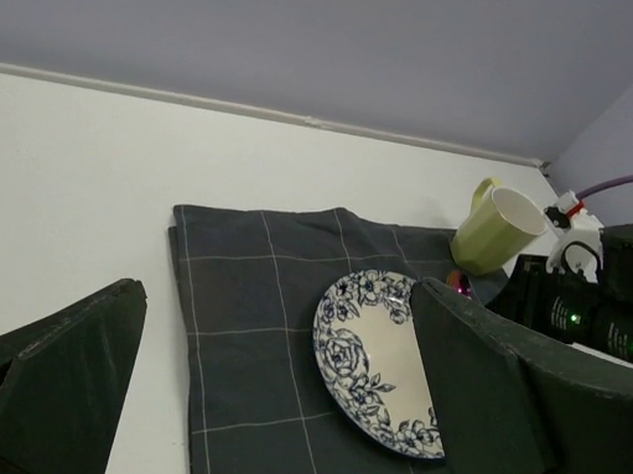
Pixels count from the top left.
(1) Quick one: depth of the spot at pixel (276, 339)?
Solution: 48.1 centimeters
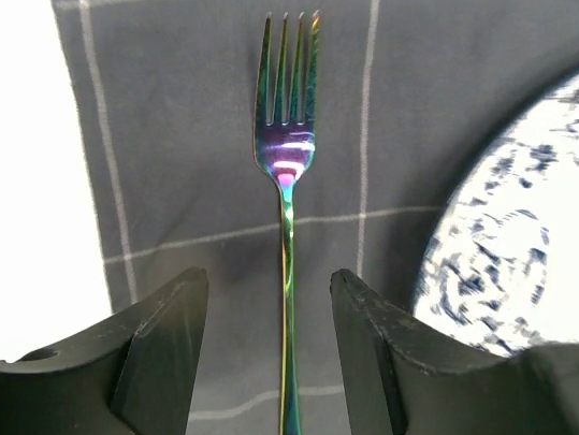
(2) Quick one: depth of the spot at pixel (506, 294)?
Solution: 18.9 centimeters
